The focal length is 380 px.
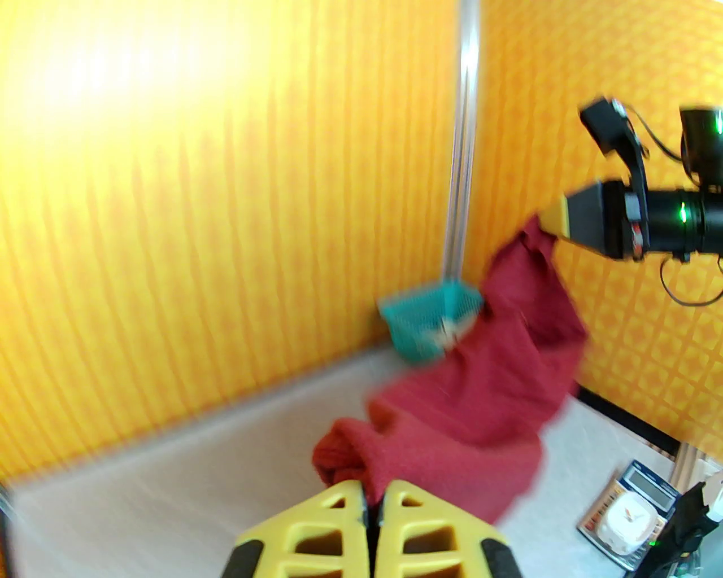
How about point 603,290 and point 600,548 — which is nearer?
point 600,548

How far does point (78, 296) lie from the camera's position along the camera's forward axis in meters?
0.436

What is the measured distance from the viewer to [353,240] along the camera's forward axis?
749 millimetres

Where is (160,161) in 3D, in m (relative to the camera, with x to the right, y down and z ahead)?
(-0.286, -0.199, 0.454)

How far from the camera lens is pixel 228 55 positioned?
17.52 inches

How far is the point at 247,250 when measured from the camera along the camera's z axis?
610 mm

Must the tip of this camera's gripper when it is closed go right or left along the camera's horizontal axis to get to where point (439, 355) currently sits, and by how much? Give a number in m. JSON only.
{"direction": "right", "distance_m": 0.156}

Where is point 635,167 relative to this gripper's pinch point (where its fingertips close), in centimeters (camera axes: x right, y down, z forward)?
(22.8, -15.4, 13.6)

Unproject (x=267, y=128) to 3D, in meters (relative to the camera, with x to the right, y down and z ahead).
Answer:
(-0.149, -0.274, 0.542)

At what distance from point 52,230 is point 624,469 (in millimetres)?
950

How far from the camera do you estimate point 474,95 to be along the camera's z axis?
749 millimetres

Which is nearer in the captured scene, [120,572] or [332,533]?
[332,533]

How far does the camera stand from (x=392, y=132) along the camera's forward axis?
2.297ft

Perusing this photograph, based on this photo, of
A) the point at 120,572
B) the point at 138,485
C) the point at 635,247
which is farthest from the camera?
the point at 138,485

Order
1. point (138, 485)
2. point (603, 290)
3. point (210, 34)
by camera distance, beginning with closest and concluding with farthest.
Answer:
point (210, 34) → point (138, 485) → point (603, 290)

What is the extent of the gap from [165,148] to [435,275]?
714mm

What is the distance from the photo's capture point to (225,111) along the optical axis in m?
0.486

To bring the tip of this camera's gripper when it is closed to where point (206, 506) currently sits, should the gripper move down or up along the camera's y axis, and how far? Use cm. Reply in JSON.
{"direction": "down", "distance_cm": 26.1}

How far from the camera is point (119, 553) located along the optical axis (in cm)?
35.0

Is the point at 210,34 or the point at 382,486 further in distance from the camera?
the point at 210,34

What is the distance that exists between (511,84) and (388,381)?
0.697 metres

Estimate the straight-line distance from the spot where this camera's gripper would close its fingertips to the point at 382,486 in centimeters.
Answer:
1.5

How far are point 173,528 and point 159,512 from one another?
3.9 cm

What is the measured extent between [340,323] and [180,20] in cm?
67.2

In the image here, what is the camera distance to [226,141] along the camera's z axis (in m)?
0.508

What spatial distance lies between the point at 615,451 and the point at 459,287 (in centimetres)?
55.8

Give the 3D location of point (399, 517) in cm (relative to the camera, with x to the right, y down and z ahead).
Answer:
(0.8, 4.5, 6.9)
